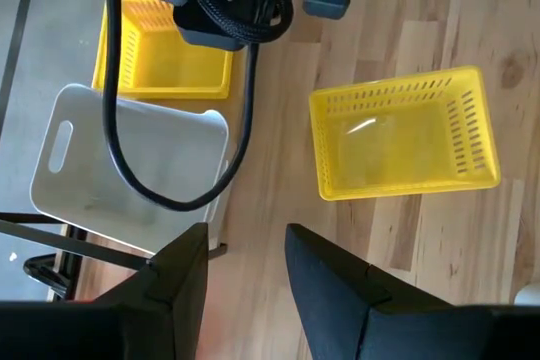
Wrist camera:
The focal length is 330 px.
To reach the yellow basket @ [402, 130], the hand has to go right.
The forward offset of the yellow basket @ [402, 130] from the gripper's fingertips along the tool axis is 10.0 in.
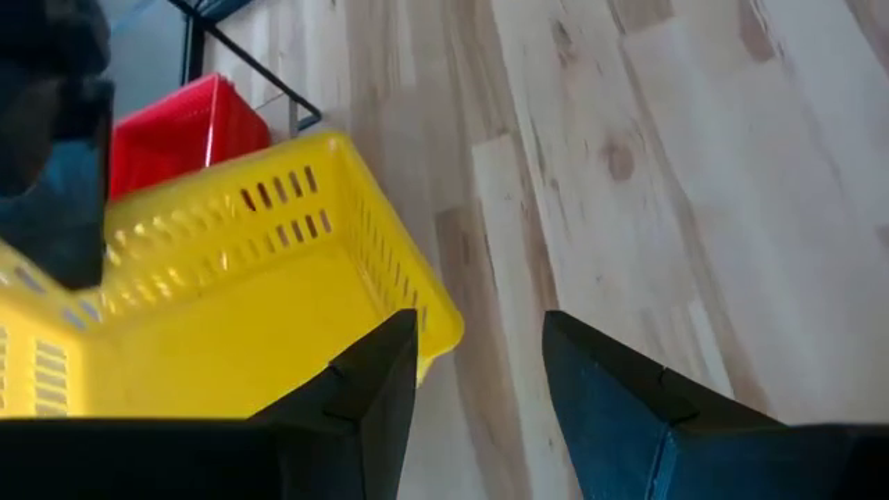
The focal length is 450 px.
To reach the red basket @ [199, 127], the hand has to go left.
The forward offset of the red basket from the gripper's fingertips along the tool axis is 13.8 in.
